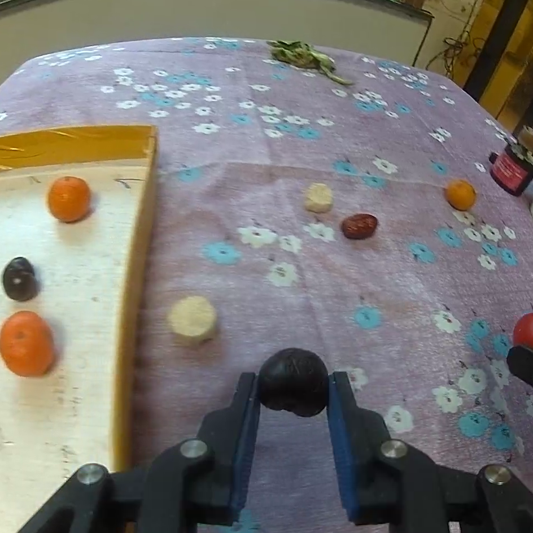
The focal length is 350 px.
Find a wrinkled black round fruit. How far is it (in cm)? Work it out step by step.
Position in the image: (293, 381)
Endpoints: (287, 411), (301, 348)
Apparent size = √((301 − 287)² + (411 − 348)²) = 65 px
Real size ≈ 2.3 cm
Depth = focal length × real size / apparent size = 350 × 2.3 / 65 = 12.4 cm
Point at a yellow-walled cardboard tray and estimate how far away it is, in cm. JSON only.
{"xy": [132, 265], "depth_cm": 17.3}
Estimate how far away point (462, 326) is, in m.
0.227
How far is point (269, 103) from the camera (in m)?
0.370
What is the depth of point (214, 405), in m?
0.174
